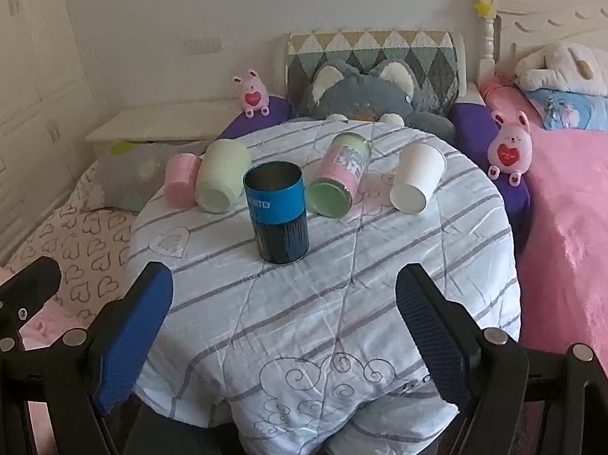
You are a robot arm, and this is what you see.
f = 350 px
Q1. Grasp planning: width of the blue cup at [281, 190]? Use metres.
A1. The blue cup at [281, 190]: about 0.061m.

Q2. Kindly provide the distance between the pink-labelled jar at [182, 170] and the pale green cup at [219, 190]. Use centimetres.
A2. Around 8.7cm, point to point.

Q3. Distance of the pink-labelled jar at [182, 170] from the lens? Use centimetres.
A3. Close to 53.1cm.

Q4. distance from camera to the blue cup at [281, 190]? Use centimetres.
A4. Around 35.4cm.

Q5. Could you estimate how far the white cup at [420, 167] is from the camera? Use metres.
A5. Close to 0.436m.

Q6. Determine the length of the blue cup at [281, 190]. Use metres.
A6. I'd guess 0.120m.

